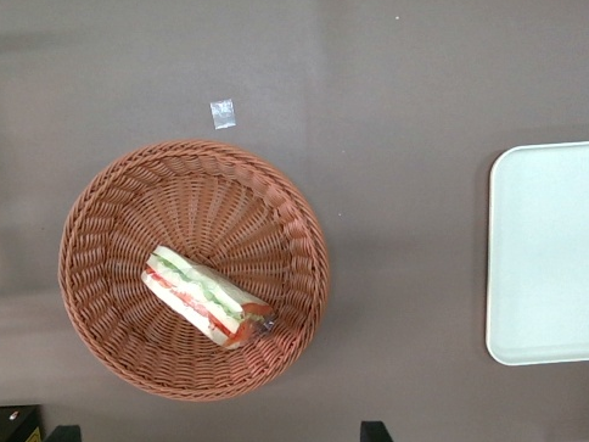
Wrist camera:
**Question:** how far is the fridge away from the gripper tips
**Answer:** Not in the image.

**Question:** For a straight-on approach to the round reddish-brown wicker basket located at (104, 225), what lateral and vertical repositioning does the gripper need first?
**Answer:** 15.6 cm left, 2.5 cm up.

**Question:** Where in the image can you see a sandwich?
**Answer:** (207, 298)

